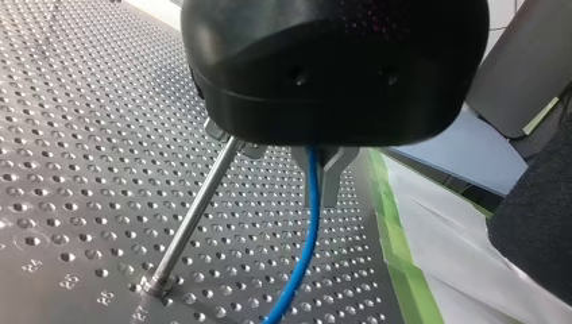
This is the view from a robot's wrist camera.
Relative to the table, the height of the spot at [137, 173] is 0.0 centimeters.
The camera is 17.9 centimeters above the table.
